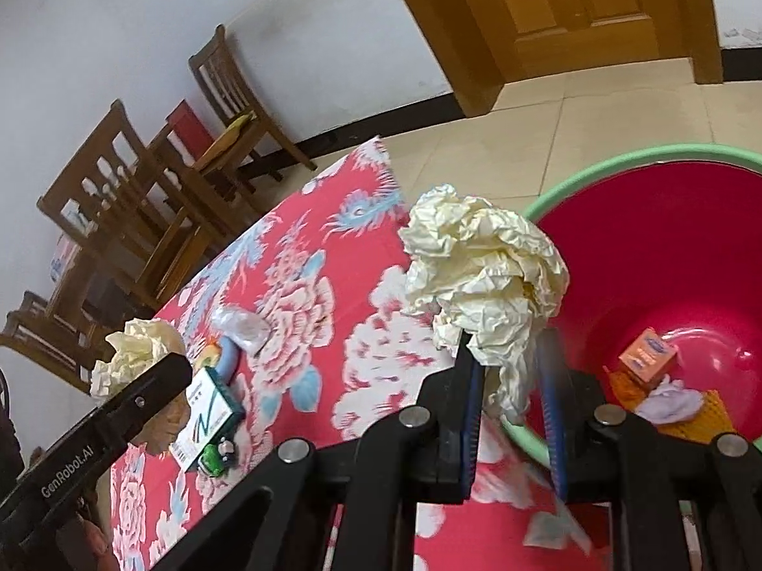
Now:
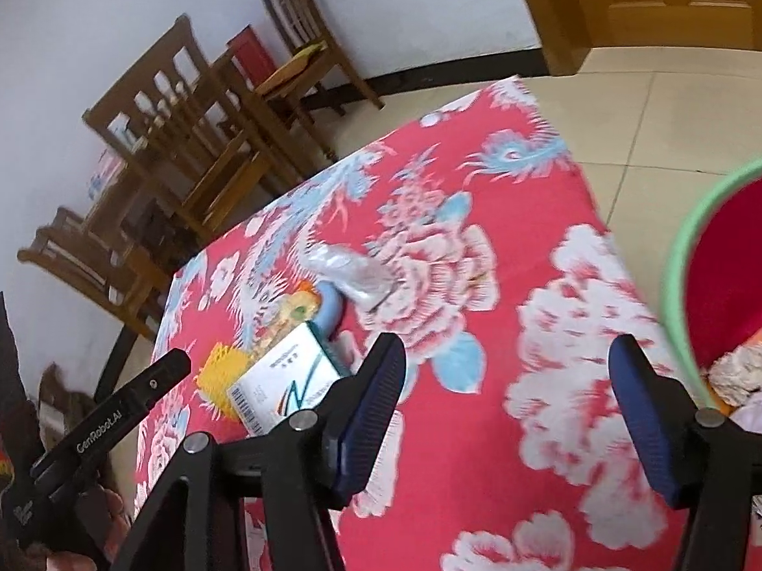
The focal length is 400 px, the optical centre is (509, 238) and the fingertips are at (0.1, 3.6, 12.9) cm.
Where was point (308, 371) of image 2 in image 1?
[208, 405]
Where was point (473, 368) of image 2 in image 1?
[314, 392]
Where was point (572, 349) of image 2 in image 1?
[377, 371]
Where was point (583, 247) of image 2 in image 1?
[393, 286]
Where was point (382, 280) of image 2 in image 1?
[260, 330]
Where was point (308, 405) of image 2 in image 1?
[210, 432]
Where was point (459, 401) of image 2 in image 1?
[305, 419]
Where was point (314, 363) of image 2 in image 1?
[212, 399]
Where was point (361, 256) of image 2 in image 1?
[246, 313]
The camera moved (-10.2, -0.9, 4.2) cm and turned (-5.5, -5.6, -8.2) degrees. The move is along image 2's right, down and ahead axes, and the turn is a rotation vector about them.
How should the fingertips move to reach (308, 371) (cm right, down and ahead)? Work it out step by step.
Same point in image 1: (208, 405)
Lens distortion: too large to triangulate
Depth by eye ≈ 21.9 cm
Right of the camera ≈ -12.7 cm
Down from the camera ≈ 8.4 cm
Offset = (right, down, depth) - fingertips = (-12.7, 8.4, 21.9) - (0.1, 3.6, 12.9) = (-12.8, 4.8, 9.0) cm
Between the fingers? no
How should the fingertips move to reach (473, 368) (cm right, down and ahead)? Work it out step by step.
Same point in image 1: (314, 392)
Lens distortion: too large to triangulate
Depth by eye ≈ 21.6 cm
Right of the camera ≈ -2.0 cm
Down from the camera ≈ 7.3 cm
Offset = (right, down, depth) - fingertips = (-2.0, 7.3, 21.6) - (0.1, 3.6, 12.9) = (-2.1, 3.7, 8.7) cm
Between the fingers? no
